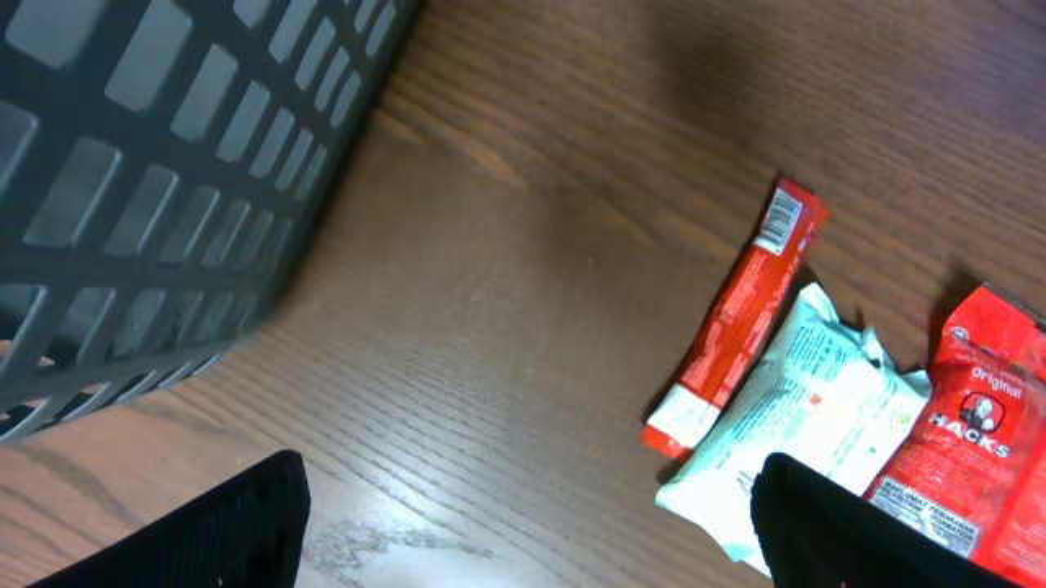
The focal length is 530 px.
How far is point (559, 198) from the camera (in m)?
0.284
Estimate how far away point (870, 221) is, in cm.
28.1
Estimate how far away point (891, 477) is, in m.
0.252
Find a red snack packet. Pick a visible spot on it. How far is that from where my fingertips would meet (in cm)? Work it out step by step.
Where the fingertips would meet: at (521, 482), depth ≈ 9.5 cm
Red snack packet: at (736, 329), depth ≈ 26.8 cm
Ahead = object depth − fingertip depth = 26.8 − 9.5 = 17.3 cm
Right of the fingertips ≈ 10.7 cm
Down from the fingertips ≈ -1.6 cm
Distance = √(ahead² + right² + down²) = √(17.3² + 10.7² + (-1.6)²) = 20.4 cm
